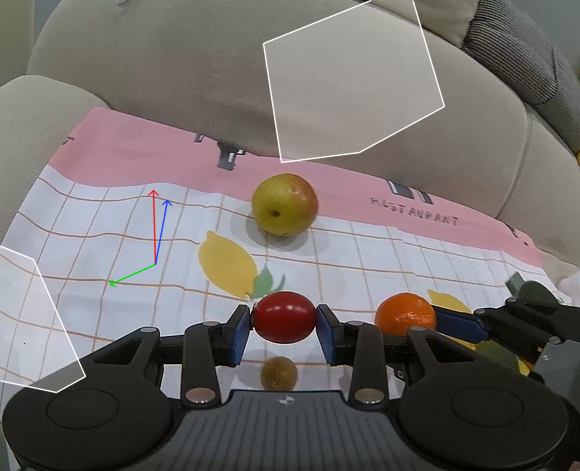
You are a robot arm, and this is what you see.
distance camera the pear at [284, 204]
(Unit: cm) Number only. 25.2
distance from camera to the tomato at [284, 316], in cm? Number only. 14.5
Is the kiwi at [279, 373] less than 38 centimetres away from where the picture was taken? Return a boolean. true
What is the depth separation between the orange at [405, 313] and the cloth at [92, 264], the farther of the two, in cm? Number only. 4.6
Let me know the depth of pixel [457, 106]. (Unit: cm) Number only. 39.7
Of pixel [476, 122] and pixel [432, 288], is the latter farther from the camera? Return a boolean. false
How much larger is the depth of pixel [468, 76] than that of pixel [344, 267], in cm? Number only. 10.0
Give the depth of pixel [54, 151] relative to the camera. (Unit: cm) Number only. 24.9
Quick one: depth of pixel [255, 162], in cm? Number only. 35.3
